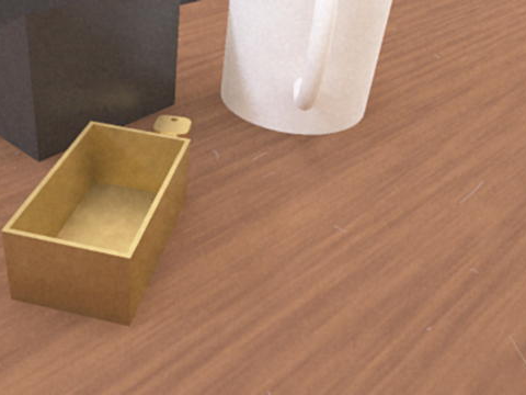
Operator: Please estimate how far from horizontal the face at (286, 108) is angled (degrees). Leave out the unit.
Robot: 90
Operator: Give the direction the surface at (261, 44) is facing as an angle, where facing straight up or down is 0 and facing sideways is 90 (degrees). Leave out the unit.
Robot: 90
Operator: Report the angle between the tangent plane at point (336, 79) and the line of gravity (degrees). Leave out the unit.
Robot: 0
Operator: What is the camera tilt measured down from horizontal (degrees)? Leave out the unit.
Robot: 35
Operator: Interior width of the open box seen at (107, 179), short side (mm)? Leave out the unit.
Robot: 41
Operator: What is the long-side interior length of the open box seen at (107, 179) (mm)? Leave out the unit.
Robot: 76
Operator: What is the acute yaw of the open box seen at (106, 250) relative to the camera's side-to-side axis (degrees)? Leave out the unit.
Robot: 81
